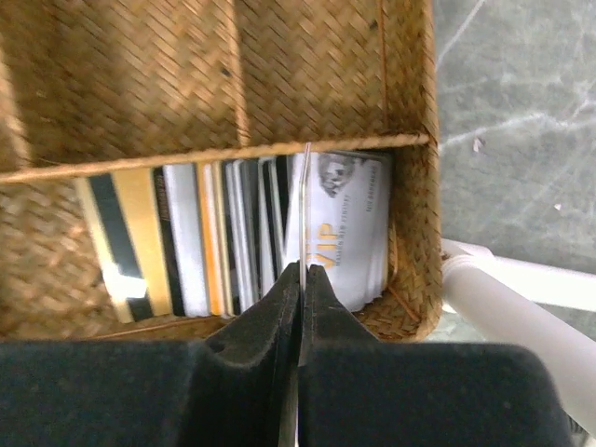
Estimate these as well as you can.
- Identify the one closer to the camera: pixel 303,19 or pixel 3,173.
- Pixel 3,173.
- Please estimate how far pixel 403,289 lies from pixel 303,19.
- 6.3 in.
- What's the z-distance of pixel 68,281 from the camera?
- 9.2 in.
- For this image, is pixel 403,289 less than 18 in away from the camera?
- Yep.
